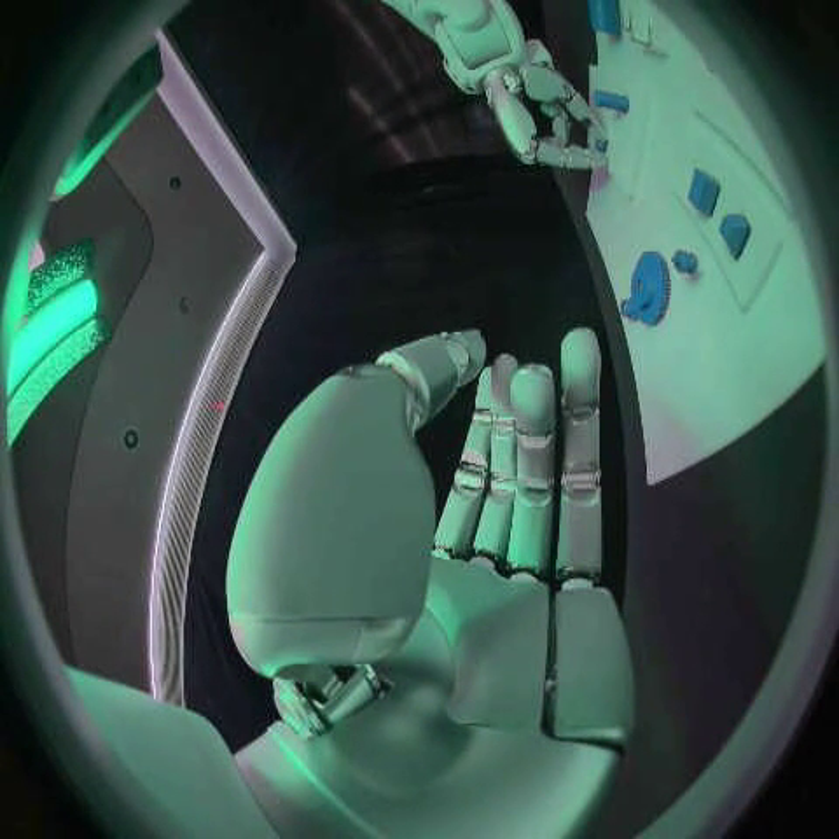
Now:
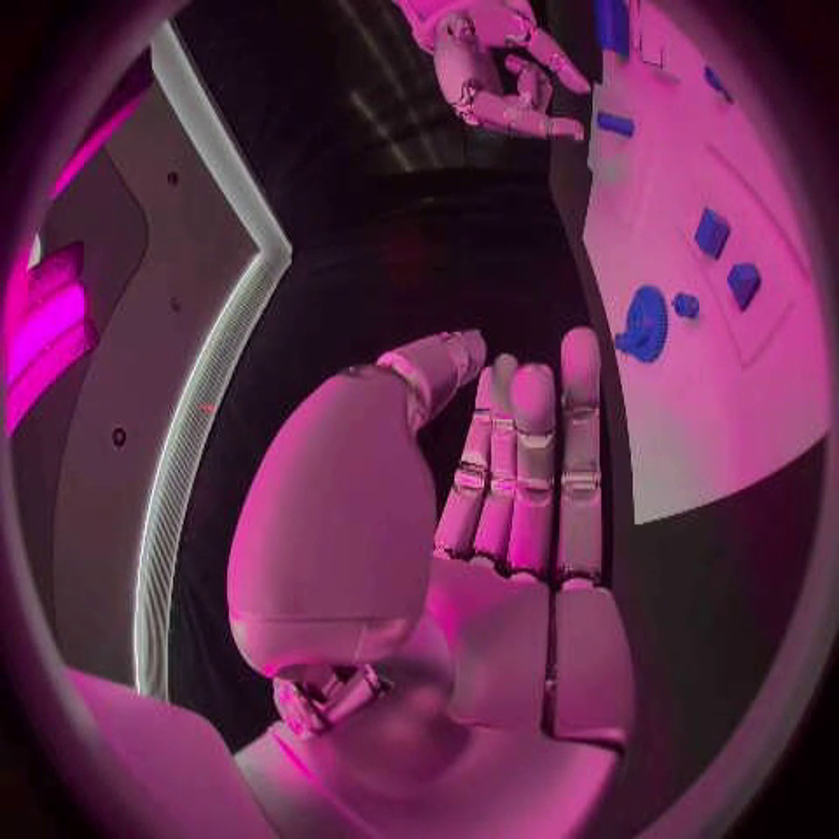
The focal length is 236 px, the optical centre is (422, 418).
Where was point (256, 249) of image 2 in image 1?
[260, 247]
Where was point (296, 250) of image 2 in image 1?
[300, 247]
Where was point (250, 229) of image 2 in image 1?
[254, 228]
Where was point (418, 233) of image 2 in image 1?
[422, 223]
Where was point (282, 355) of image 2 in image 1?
[290, 351]
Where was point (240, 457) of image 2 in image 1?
[251, 453]
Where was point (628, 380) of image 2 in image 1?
[635, 345]
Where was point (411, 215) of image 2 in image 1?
[414, 206]
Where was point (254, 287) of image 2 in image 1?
[260, 286]
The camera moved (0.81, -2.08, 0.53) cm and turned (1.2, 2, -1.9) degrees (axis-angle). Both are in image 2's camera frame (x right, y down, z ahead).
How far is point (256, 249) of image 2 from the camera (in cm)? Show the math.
In image 1: (260, 247)
Lens distortion: too large to triangulate
Estimated depth: about 122.0 cm
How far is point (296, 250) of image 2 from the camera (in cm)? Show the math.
In image 1: (300, 247)
Lens distortion: too large to triangulate
Estimated depth: about 143.5 cm
